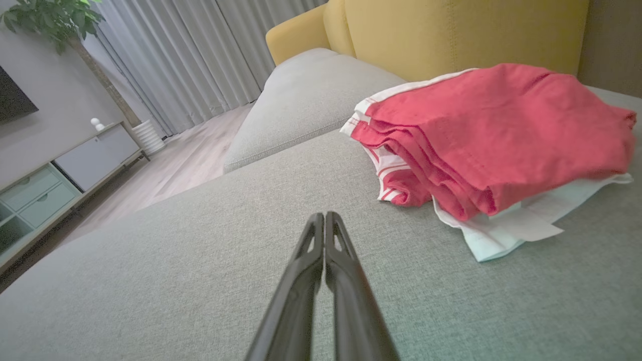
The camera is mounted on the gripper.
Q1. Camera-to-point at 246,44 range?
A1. Around 3.125 m.

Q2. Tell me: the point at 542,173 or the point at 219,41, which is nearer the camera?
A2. The point at 542,173.

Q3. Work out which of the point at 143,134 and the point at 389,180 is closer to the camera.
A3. The point at 389,180.

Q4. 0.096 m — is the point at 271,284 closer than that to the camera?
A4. No.

